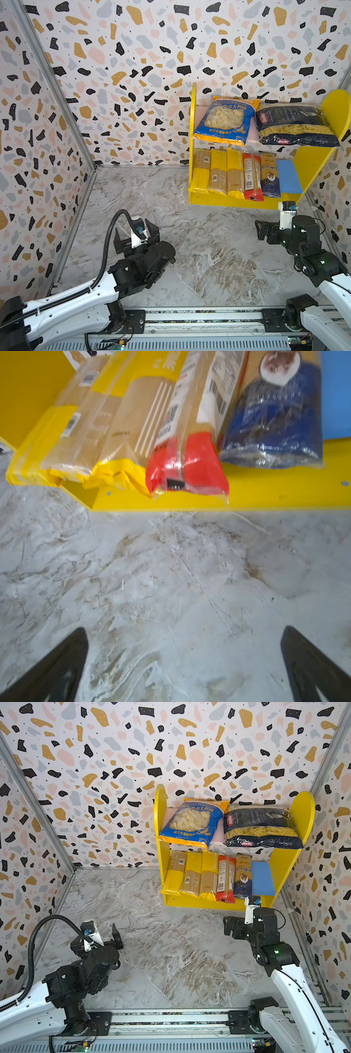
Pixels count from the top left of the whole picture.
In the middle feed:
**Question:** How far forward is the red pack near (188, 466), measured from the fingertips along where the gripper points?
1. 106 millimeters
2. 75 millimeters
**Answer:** 1. 106 millimeters

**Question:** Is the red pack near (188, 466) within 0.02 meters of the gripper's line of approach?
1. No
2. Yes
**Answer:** 1. No

